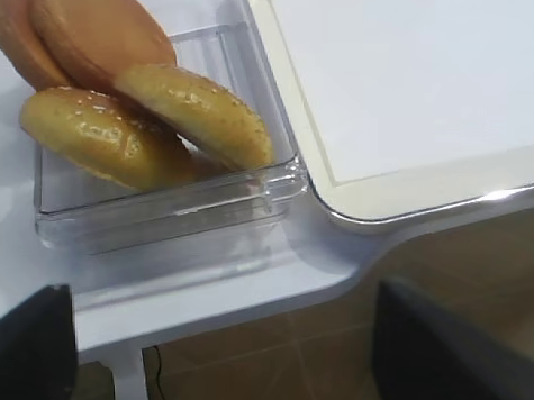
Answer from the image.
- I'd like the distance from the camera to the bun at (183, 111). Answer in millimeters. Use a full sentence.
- In this image, the depth of the bun at (183, 111) is roughly 252 mm.
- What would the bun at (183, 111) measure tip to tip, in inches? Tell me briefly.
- At its longest, the bun at (183, 111) measures roughly 3.2 in.
